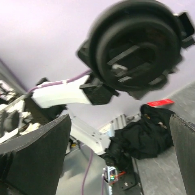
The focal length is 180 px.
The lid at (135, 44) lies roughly 6.2 centimetres from the fingertips.
